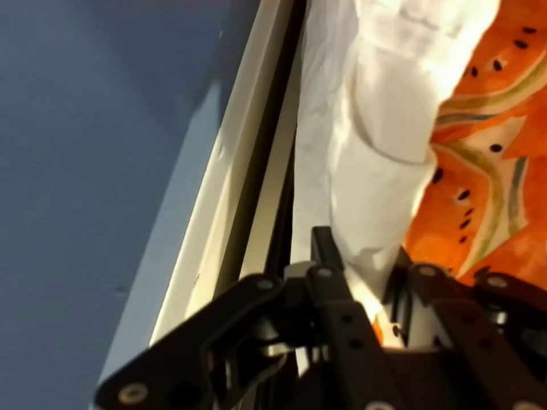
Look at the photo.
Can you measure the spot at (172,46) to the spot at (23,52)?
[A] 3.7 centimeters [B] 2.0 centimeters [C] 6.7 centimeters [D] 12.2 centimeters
[C]
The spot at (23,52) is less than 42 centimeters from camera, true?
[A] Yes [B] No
[A]
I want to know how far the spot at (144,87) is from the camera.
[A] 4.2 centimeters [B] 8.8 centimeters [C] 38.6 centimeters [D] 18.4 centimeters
[D]
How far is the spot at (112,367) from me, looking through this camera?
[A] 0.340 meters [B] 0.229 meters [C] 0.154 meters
[C]
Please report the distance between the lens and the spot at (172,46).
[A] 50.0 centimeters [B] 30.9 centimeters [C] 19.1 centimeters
[C]
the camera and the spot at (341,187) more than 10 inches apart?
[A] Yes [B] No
[B]
